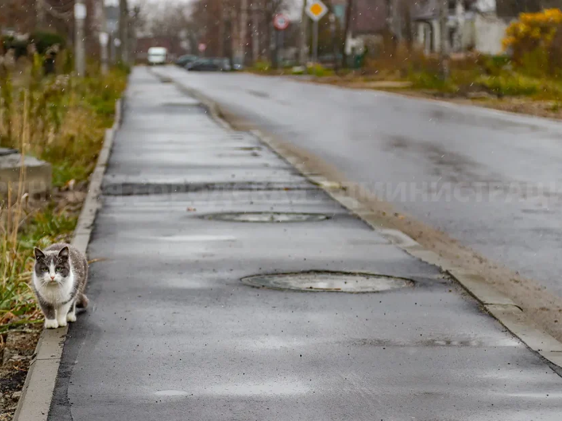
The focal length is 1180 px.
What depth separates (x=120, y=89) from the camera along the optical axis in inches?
1719

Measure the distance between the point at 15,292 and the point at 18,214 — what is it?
79 centimetres

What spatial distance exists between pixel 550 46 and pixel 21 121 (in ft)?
91.4

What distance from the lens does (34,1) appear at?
57123 mm

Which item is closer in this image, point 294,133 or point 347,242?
point 347,242

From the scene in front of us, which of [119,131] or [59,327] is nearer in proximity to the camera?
[59,327]

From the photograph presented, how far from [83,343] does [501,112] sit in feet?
76.8

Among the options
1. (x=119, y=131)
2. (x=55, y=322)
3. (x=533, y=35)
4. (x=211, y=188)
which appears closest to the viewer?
(x=55, y=322)

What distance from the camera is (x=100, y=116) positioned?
2734 cm

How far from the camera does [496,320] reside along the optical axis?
24.3ft

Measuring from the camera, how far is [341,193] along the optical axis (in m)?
14.0

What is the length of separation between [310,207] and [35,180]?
3.11 metres

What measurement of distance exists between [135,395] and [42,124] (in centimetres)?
1098

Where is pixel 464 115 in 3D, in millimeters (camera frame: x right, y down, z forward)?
(4445, -2304, 28509)

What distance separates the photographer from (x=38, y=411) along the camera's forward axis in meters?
5.57

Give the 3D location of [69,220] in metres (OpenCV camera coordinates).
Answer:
(-2.12, 0.10, 11.77)

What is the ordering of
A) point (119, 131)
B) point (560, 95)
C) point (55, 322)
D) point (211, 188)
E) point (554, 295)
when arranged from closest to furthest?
1. point (55, 322)
2. point (554, 295)
3. point (211, 188)
4. point (119, 131)
5. point (560, 95)

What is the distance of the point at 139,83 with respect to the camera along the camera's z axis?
5793cm

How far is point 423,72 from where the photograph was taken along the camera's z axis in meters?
45.3

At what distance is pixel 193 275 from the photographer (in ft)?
29.4

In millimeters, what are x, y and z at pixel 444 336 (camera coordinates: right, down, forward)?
(980, 757, 7064)

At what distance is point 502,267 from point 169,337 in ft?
11.8

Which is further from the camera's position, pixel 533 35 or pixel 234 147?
pixel 533 35
